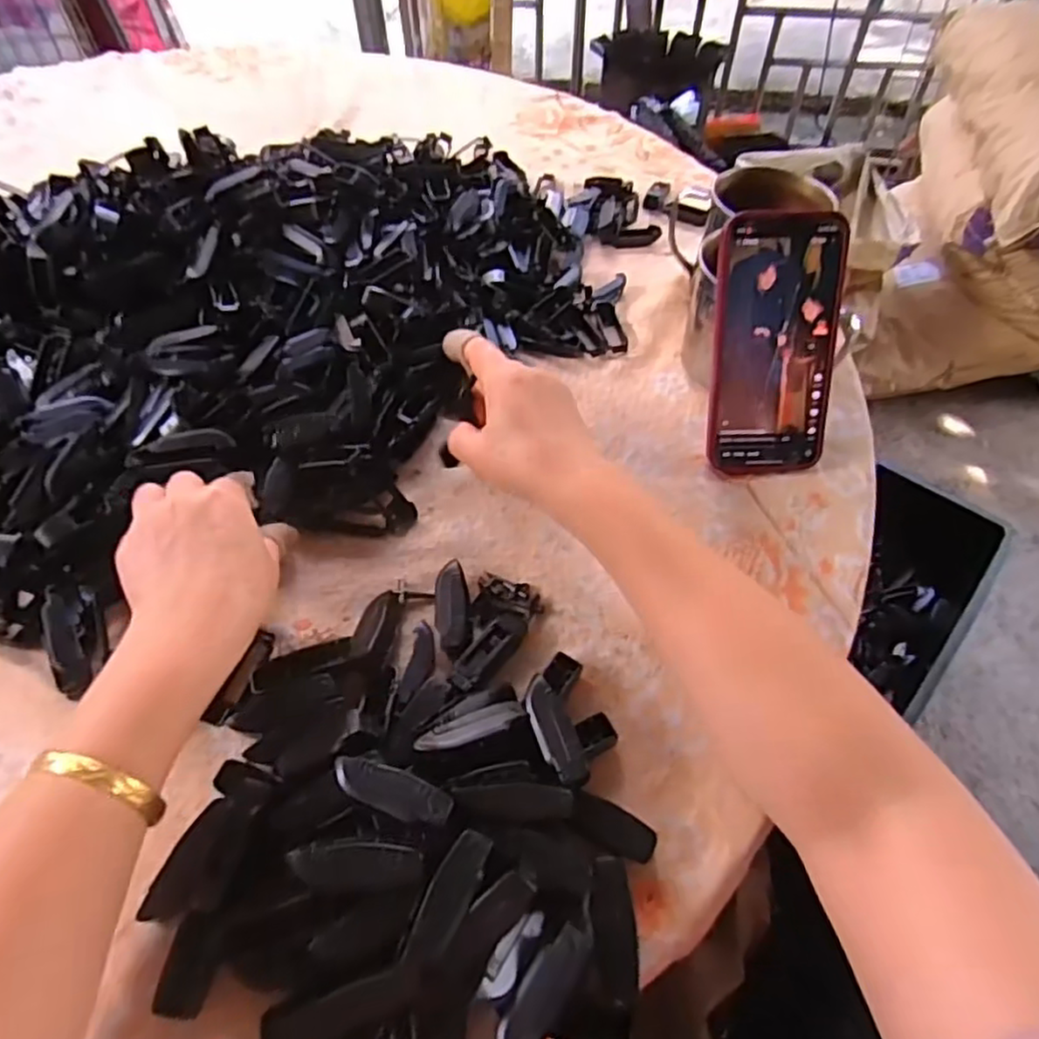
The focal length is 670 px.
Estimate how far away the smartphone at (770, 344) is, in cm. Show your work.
Edge pixels: (786, 213), (770, 473)
True size across the view ≈ 16.9 cm
Size in the image = sqrt((786 - 770)^2 + (473 - 213)^2) = 260 px
Depth = focal length * true size / size in the image = 670 * 16.9 / 260 = 43.5 cm
